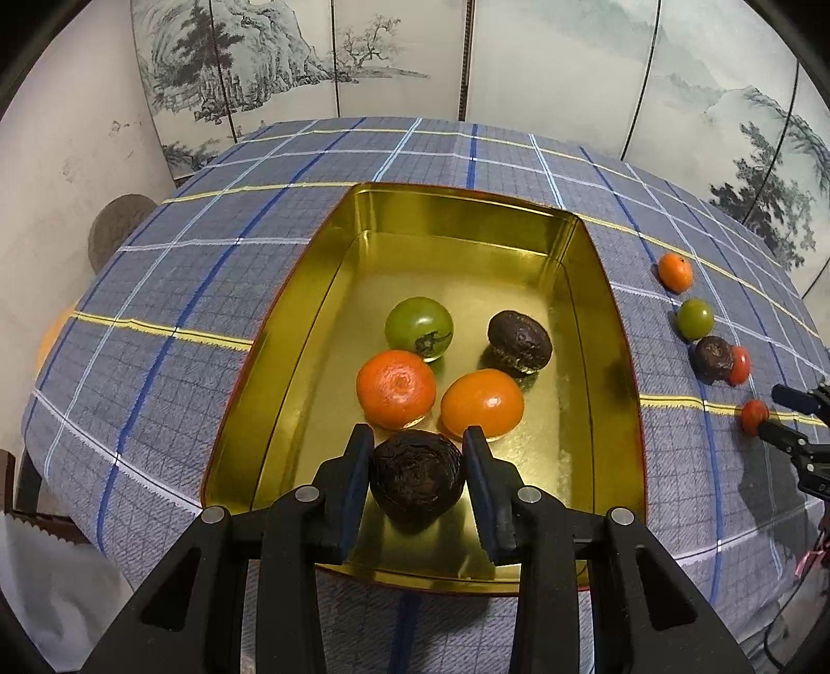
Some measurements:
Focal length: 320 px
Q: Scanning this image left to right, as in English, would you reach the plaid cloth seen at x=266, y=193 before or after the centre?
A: before
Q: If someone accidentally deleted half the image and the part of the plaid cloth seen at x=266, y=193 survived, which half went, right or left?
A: right
